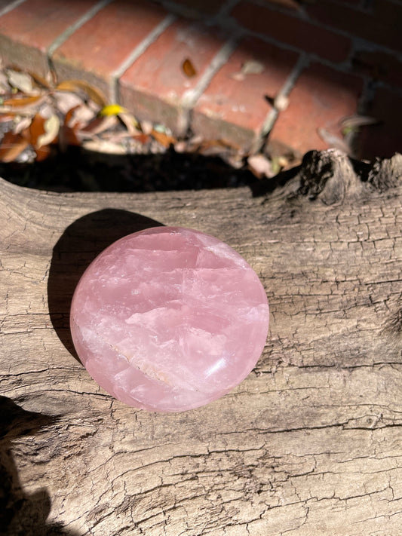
grip width for the red brick seen at 167,74 (centimetres)	8
the fallen leaf seen at 84,88 depth (centimetres)	100
